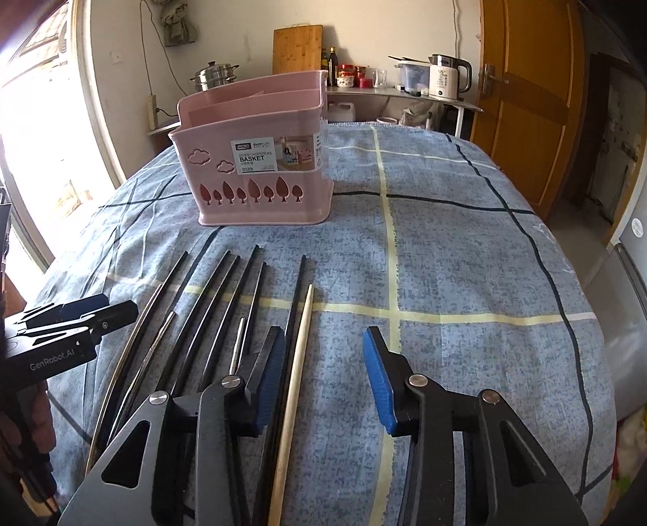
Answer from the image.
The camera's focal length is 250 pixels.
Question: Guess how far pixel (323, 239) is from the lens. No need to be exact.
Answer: about 22 cm

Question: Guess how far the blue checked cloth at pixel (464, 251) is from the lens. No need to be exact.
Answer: about 19 cm

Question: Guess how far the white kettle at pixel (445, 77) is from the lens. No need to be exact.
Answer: about 76 cm

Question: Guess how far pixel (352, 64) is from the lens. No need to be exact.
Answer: about 111 cm

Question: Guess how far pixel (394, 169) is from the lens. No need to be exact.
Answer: about 31 cm

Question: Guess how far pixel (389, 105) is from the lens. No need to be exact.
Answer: about 124 cm

